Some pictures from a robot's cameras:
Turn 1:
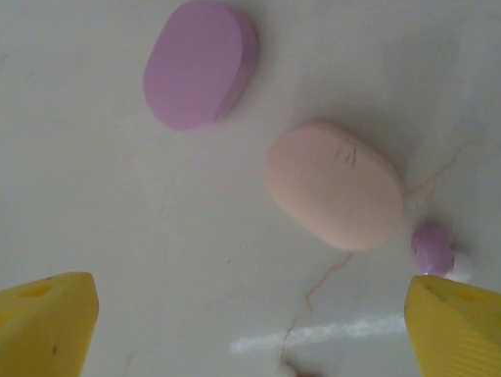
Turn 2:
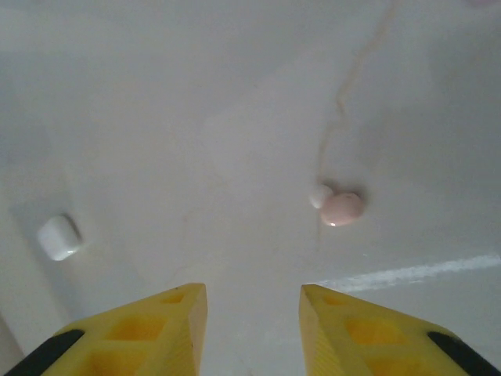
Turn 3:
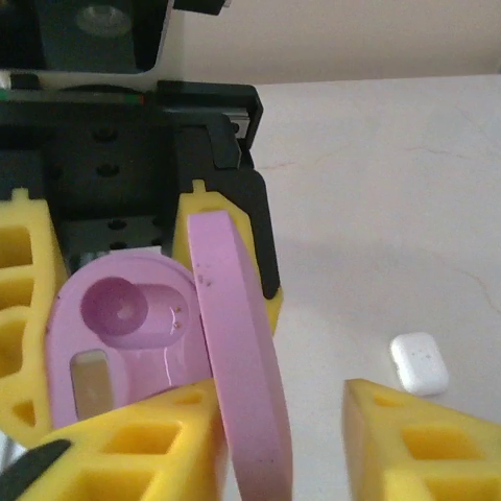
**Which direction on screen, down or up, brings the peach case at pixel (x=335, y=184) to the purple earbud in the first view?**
down

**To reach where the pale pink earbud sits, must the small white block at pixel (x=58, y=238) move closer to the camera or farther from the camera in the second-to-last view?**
closer

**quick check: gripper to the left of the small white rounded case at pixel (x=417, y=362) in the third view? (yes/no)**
Yes

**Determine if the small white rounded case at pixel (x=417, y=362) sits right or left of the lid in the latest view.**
right

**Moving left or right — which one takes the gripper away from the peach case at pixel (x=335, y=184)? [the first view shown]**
left

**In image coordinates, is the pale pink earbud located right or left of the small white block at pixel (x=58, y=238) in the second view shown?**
right

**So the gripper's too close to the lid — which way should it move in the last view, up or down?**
down

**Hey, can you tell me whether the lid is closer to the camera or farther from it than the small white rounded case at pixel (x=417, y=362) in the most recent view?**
closer

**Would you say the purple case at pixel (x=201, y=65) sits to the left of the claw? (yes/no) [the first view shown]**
Yes

